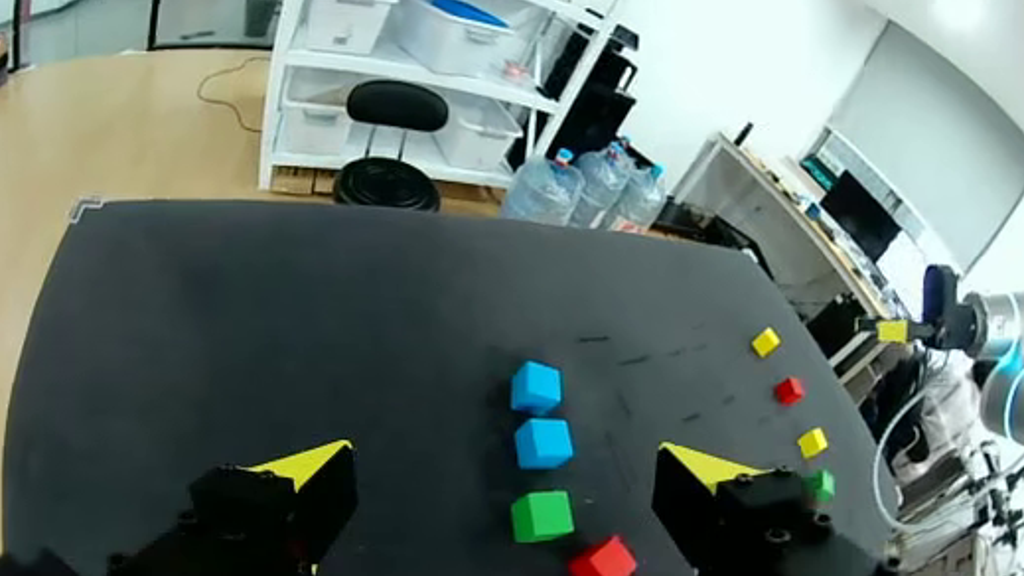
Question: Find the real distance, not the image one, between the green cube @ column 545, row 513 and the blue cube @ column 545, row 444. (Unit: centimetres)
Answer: about 5.3 cm

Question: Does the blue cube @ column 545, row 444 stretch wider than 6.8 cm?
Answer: no

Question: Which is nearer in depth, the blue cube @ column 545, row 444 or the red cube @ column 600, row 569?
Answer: the red cube

